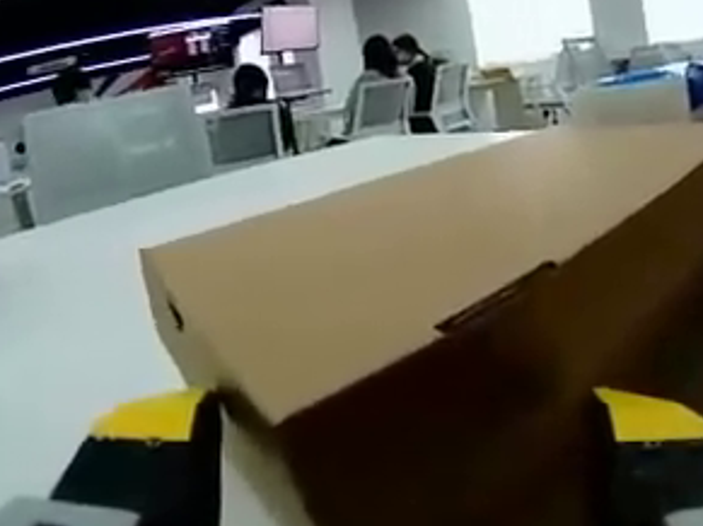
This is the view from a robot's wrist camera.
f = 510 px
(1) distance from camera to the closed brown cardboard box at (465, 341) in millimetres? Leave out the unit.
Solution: 108
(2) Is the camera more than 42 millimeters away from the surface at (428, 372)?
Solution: yes
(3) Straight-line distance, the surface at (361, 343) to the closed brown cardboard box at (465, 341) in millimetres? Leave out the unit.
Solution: 22
